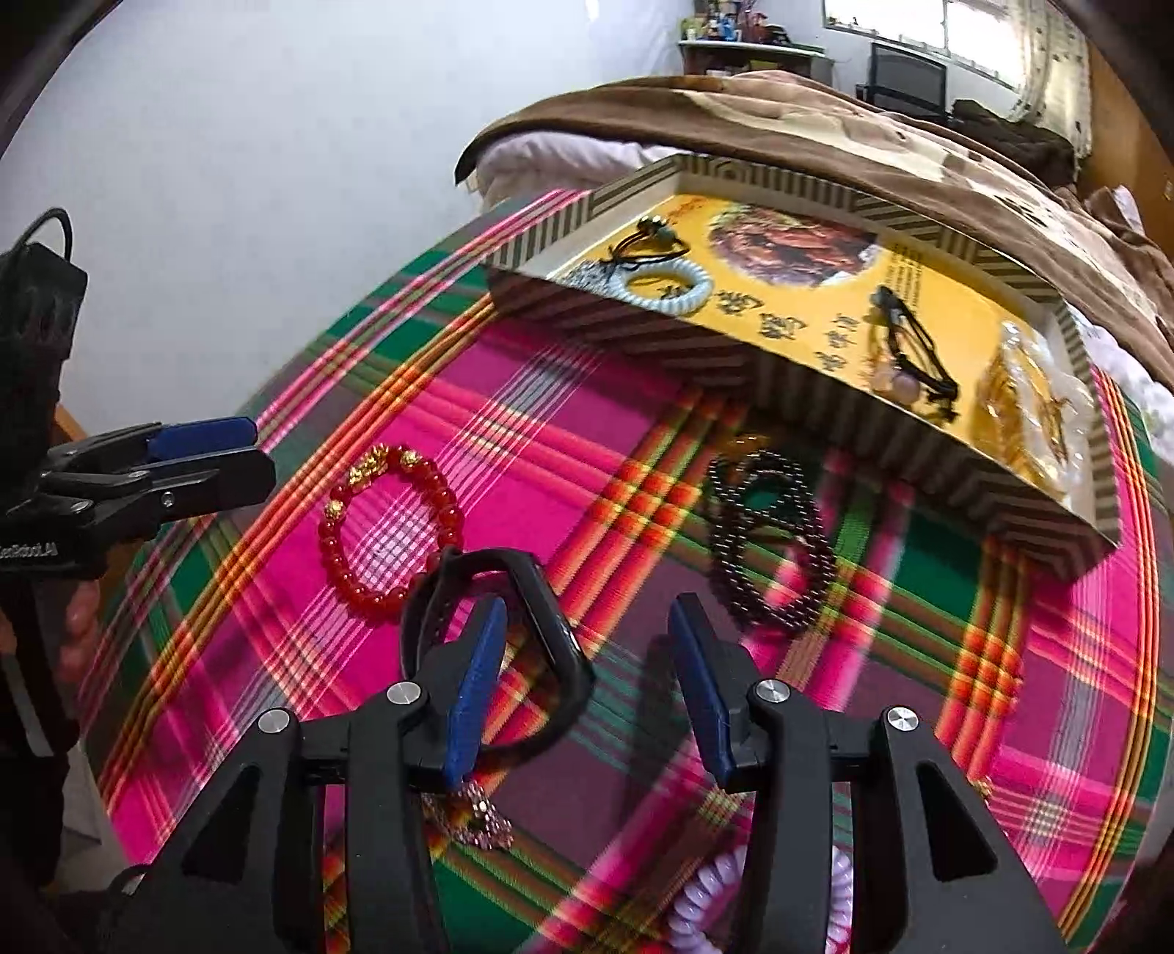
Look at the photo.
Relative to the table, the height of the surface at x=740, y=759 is 2.1 inches.
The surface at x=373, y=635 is 0.0 inches above the table.
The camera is 5.4 inches above the table.
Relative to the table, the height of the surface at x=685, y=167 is 0.8 inches.
